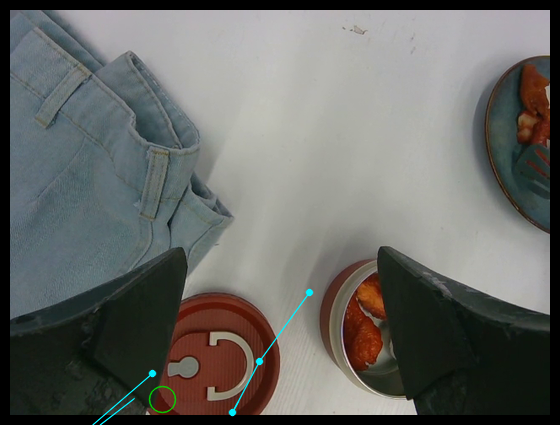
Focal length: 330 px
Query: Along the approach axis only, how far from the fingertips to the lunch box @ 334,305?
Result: 35 mm.
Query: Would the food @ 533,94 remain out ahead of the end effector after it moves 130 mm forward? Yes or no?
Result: Yes.
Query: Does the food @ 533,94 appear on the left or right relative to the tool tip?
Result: Right.
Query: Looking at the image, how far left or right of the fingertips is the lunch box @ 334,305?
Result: 44 mm right.
